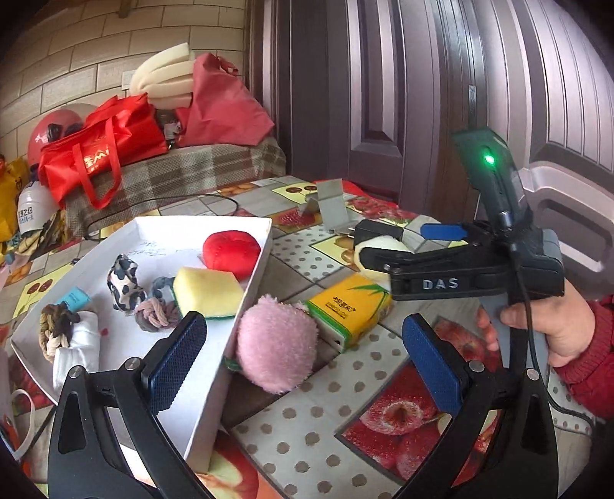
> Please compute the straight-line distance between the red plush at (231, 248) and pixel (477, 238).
approximately 239 mm
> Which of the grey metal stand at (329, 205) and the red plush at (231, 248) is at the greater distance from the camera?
the grey metal stand
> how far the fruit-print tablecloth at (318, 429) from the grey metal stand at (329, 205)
approximately 333 mm
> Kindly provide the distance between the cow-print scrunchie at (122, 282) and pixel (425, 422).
approximately 282 mm
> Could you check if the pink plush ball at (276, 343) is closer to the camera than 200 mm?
yes
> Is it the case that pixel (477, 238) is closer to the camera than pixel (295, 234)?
yes
